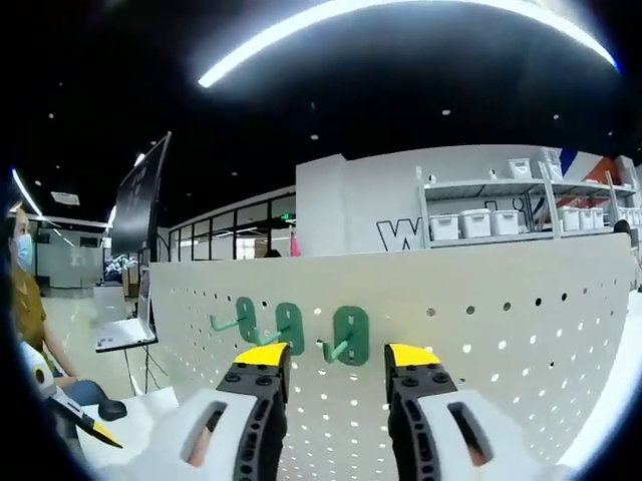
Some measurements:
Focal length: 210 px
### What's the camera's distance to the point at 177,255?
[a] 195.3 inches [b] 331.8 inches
a

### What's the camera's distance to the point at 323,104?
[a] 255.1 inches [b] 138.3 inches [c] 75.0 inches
c

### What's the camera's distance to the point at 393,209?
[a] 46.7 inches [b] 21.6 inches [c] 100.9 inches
c

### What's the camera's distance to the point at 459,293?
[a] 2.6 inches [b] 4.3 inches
b

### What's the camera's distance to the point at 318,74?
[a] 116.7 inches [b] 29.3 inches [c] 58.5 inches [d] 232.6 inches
c

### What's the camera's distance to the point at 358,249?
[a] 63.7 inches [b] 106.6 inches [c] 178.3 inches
b

